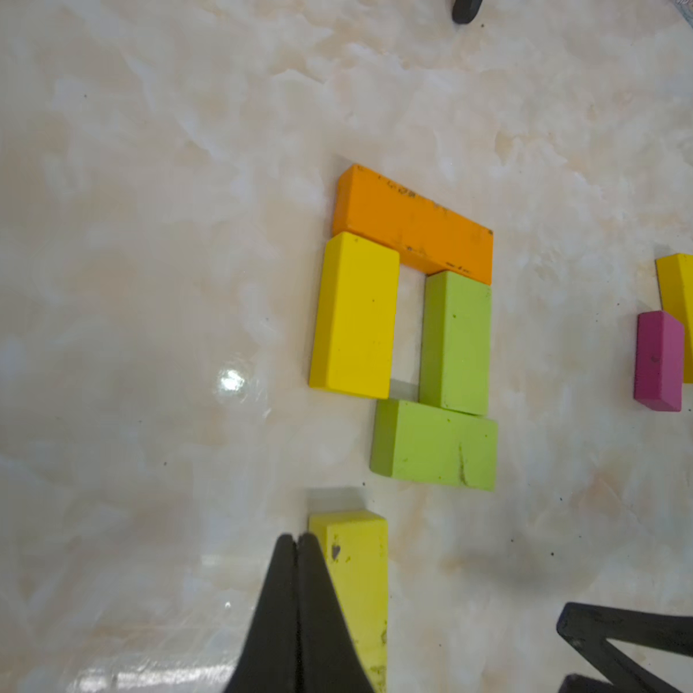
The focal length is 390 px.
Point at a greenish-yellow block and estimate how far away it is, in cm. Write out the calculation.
Location: (455, 297)
Endpoints: (452, 409), (458, 274)
Apparent size = √((458 - 452)² + (409 - 274)²) = 135 px
True size ≈ 5.9 cm
Depth = focal length · true size / apparent size = 390 · 5.9 / 135 = 17.0 cm
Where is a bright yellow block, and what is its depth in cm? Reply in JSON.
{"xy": [679, 268], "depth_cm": 28.8}
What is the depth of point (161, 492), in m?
0.13
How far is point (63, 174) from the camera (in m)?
0.13
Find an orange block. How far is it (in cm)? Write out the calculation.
Location: (382, 212)
Endpoints: (402, 263), (428, 199)
Apparent size = √((428 - 402)² + (263 - 199)²) = 69 px
True size ≈ 3.1 cm
Depth = focal length · true size / apparent size = 390 · 3.1 / 69 = 17.5 cm
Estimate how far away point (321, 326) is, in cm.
15.7
